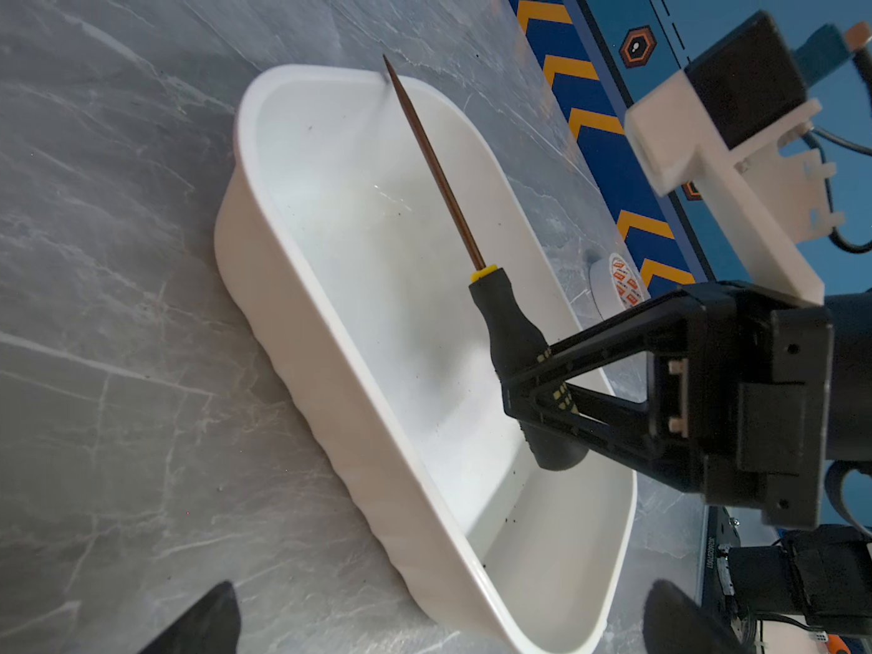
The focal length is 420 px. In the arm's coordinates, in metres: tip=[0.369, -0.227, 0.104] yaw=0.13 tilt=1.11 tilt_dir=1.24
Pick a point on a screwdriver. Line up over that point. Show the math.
Screwdriver: at (520, 349)
Spot straight below the gripper: (275, 605)
Error right in the image ≈ 0.066 m
Error up in the image ≈ 0.096 m
Image right, in the arm's axes = (cos(yaw), sin(yaw)) = (cos(0.13), sin(0.13)) = (0.992, 0.130)
Image up, in the arm's axes = (-sin(yaw), cos(yaw)) = (-0.130, 0.992)
Move = error right × image right + error up × image up = 0.066 × (0.992, 0.130) + 0.096 × (-0.130, 0.992) = (0.053, 0.104) m
Goal = tip + move = (0.369, -0.227) + (0.053, 0.104) = (0.422, -0.123) m
Length of the move = √(0.053² + 0.104²) = 0.117 m
Lined up already (within 0.02 m)? 0.117 ≥ 0.02, so no
